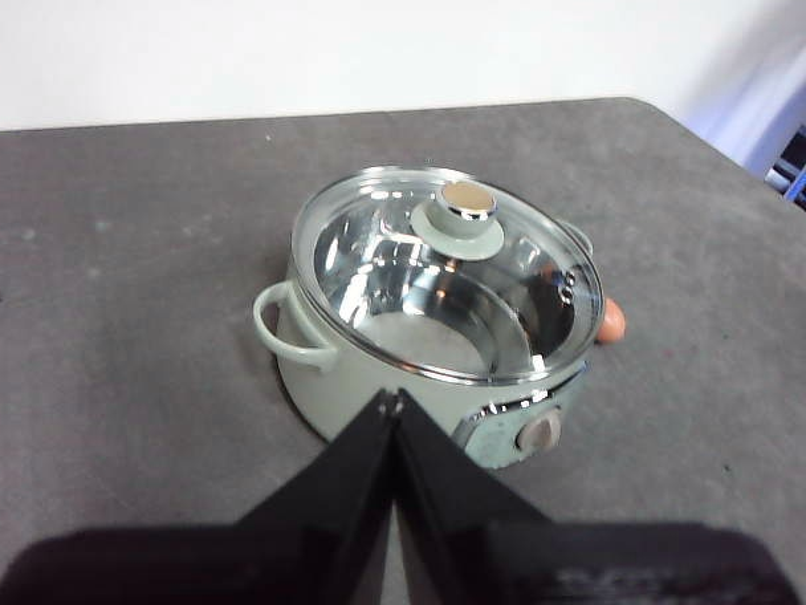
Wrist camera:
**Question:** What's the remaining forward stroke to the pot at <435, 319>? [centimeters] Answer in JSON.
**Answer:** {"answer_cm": 40.8}

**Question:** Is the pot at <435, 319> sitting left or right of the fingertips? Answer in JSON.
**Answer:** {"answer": "right"}

